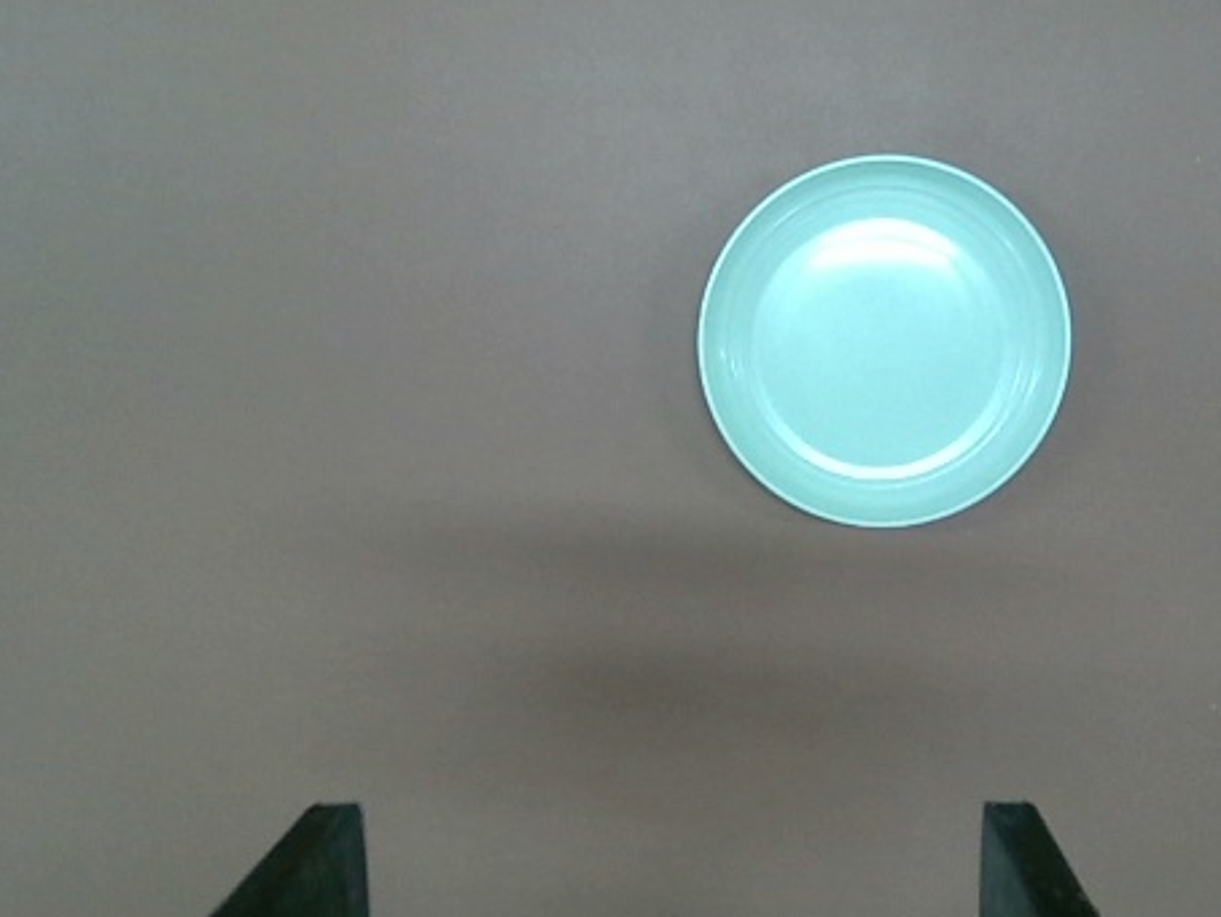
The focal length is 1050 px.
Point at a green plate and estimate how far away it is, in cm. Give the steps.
Location: (886, 305)
Edge pixels: (700, 341), (1069, 341)
Size in pixels = 1069 − 700 = 369 px
True size ≈ 19.6 cm
Depth = focal length × true size / size in pixels = 1050 × 19.6 / 369 = 55.8 cm
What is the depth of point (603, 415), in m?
0.585
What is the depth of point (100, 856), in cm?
62.0
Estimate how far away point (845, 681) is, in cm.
60.2
